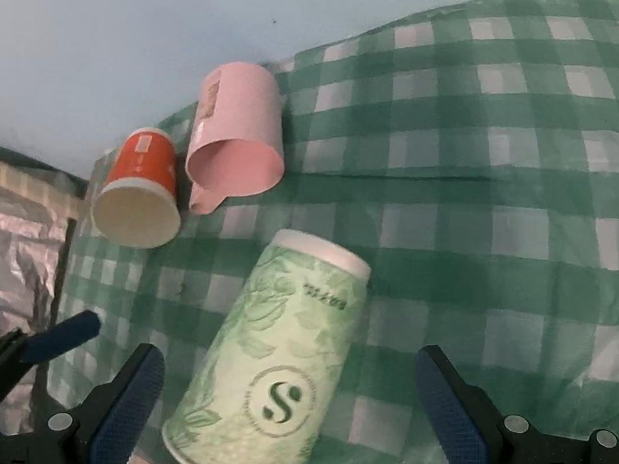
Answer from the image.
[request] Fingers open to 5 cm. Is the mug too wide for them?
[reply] yes
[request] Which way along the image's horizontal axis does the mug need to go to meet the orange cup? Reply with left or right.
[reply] left
